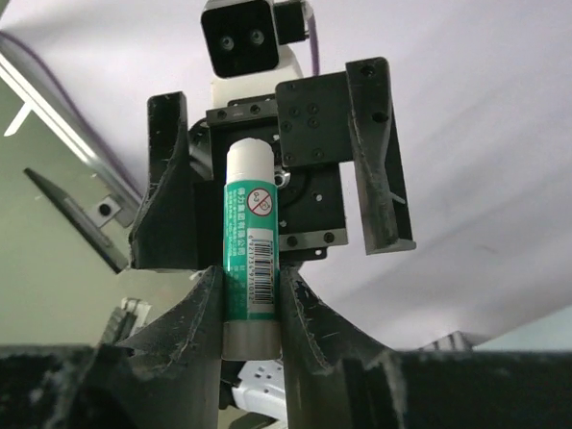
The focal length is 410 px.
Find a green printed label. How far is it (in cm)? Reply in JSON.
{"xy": [251, 203], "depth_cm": 14.2}
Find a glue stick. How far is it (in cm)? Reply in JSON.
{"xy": [251, 342], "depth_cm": 12.7}
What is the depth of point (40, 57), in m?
0.68
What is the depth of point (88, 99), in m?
0.69
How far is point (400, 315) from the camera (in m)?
0.73
